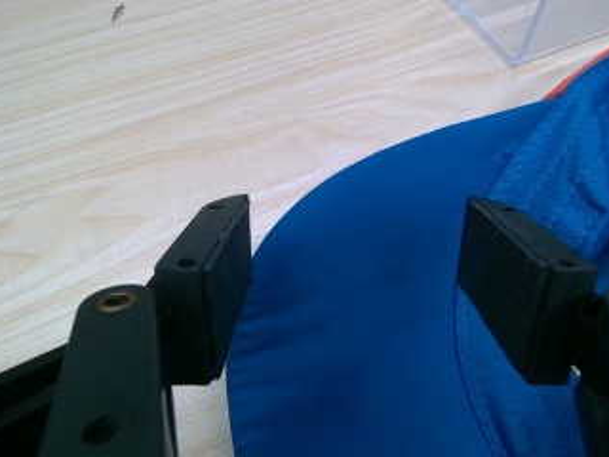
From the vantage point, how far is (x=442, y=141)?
0.381 ft

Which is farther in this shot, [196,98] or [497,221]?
[196,98]

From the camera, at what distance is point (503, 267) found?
3.19 inches

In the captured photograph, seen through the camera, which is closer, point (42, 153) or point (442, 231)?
point (442, 231)

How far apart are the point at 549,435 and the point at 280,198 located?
0.118 m

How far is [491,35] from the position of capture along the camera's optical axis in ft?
0.659

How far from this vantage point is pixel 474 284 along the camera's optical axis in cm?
9.3

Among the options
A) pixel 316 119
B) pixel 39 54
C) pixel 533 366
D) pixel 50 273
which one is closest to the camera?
pixel 533 366

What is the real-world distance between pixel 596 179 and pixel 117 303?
123 millimetres

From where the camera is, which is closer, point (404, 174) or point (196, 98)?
point (404, 174)

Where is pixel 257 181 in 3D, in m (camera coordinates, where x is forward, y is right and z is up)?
(0.173, -0.019, 0.019)

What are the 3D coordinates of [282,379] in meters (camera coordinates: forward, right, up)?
(0.116, -0.006, -0.042)

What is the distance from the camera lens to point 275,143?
0.182 meters

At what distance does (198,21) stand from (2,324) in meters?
0.174

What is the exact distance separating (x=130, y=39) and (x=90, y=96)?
4.4 cm

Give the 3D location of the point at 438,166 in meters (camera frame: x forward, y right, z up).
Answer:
(0.118, 0.039, 0.018)

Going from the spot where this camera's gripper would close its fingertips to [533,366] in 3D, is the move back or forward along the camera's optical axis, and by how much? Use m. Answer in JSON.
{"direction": "back", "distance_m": 0.033}

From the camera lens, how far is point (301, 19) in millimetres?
223

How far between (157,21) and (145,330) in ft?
0.729

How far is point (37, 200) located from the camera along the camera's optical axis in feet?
0.593

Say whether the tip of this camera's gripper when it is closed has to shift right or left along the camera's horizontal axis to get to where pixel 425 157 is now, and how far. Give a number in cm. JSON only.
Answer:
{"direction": "right", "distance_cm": 2.3}

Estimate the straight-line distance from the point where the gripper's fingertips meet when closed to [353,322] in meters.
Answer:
0.038

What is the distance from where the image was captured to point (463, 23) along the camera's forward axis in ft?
0.687

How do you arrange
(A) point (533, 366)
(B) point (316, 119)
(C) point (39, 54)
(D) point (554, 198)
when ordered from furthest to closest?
(C) point (39, 54) → (B) point (316, 119) → (D) point (554, 198) → (A) point (533, 366)

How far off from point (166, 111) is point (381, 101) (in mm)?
101

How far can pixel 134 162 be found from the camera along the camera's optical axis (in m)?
0.186

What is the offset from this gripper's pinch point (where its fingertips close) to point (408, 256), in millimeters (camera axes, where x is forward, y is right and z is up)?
(15, 19, -13)
